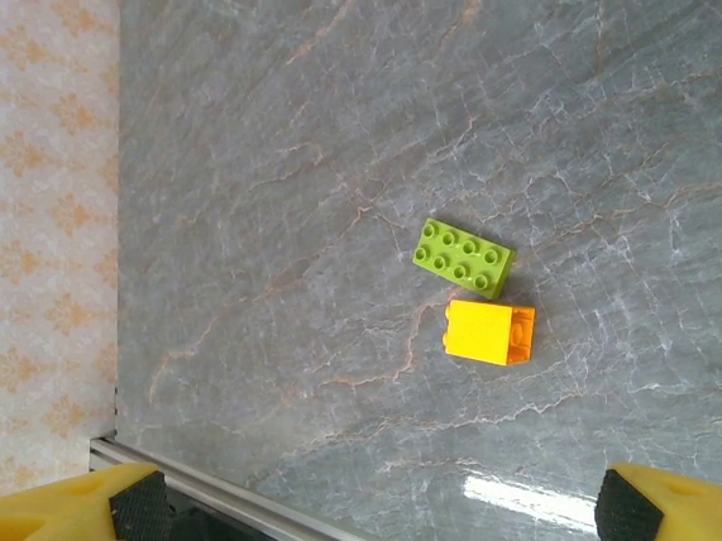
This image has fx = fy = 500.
Is nudging the small orange brick seen at (488, 334) to the right in the camera frame the way to close the gap between it and the gripper?
No.
Would an arrow drawn from the gripper pointing toward the small orange brick seen at (488, 334) aim to the right or left?
Right.
